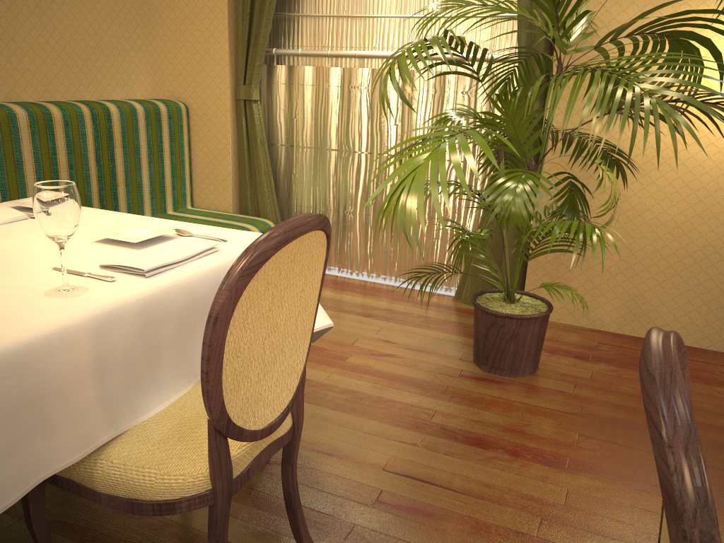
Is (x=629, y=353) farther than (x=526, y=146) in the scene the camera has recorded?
Yes

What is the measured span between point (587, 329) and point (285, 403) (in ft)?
7.61

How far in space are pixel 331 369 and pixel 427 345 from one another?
53 cm

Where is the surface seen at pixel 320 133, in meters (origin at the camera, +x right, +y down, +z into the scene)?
(-0.25, -0.84, 3.82)

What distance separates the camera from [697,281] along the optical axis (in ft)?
9.88

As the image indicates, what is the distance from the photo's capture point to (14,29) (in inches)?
117

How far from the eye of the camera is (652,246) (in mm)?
3052

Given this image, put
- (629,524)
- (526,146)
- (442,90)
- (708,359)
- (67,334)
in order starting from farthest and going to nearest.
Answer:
(442,90)
(708,359)
(526,146)
(629,524)
(67,334)

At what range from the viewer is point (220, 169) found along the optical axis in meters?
3.96

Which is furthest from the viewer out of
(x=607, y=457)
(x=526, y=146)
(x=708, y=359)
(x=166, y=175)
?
(x=166, y=175)

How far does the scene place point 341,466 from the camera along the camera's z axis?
203cm

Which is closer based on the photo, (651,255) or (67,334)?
(67,334)

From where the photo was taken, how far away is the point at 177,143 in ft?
12.7

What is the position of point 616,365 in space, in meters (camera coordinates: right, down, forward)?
(1.16, 0.43, 2.85)

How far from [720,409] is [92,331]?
7.81ft

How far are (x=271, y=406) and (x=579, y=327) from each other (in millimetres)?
2364

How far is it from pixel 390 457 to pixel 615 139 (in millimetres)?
1905

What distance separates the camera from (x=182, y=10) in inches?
149

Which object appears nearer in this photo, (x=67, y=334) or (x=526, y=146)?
(x=67, y=334)

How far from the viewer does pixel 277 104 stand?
12.7 feet

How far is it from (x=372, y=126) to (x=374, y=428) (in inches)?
78.9

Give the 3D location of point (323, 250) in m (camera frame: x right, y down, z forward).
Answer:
(-0.08, -0.05, 1.36)

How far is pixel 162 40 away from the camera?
386 cm
